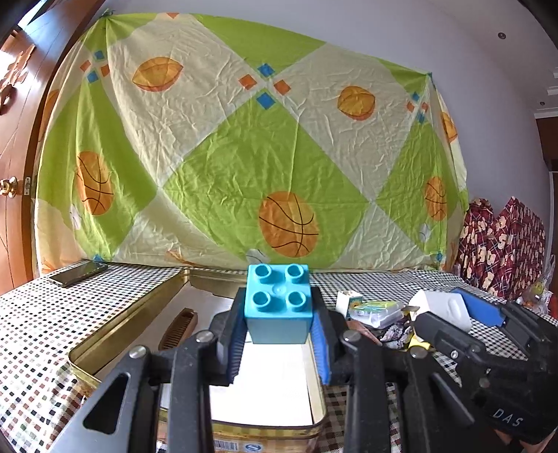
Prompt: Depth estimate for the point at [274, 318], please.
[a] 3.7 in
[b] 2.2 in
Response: [a]

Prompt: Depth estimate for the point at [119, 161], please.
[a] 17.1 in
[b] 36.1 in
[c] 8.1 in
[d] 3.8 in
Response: [a]

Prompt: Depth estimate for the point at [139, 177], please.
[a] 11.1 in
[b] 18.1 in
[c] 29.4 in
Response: [b]

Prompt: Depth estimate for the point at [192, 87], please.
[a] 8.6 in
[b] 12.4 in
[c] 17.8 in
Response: [c]

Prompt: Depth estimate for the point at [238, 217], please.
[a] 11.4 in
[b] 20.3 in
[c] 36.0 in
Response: [b]

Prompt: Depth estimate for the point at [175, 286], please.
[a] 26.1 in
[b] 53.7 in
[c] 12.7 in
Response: [c]

